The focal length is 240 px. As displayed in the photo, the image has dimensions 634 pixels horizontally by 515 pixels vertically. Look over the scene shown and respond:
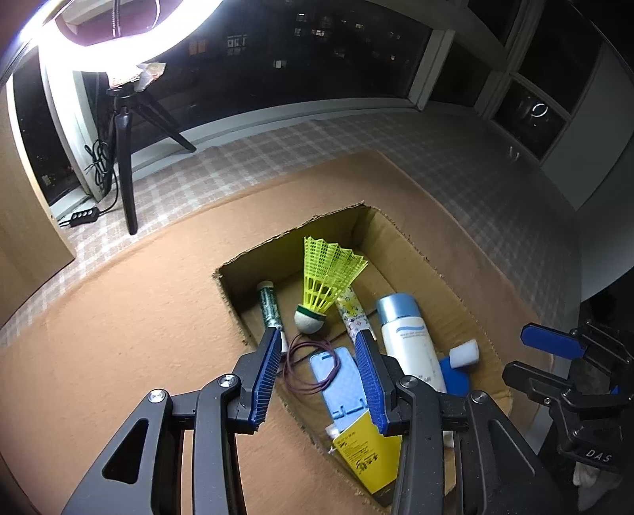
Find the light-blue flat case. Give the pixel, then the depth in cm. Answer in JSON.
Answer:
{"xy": [337, 380], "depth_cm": 21.1}

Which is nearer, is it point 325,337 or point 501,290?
point 325,337

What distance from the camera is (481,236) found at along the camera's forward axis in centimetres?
37.1

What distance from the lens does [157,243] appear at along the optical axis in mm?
254

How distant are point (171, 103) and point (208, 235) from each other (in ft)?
0.948

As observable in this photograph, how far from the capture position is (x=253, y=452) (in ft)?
0.550

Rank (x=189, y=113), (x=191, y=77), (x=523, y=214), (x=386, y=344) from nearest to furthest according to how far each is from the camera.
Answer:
(x=386, y=344) < (x=191, y=77) < (x=189, y=113) < (x=523, y=214)

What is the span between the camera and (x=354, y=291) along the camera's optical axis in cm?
26.0

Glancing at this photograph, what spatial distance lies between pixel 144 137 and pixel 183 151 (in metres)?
0.096

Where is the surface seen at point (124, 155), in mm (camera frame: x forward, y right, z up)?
(210, -240, 140)

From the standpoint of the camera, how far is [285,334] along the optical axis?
231mm

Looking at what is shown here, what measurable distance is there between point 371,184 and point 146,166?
1.271 feet

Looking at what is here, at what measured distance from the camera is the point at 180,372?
192mm

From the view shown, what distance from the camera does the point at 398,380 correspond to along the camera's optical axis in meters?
0.074

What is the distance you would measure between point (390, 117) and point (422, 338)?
597 millimetres

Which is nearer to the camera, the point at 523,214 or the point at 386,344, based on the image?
the point at 386,344

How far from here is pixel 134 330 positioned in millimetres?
200

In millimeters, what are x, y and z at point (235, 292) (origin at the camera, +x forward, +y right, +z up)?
(231, -81, -25)
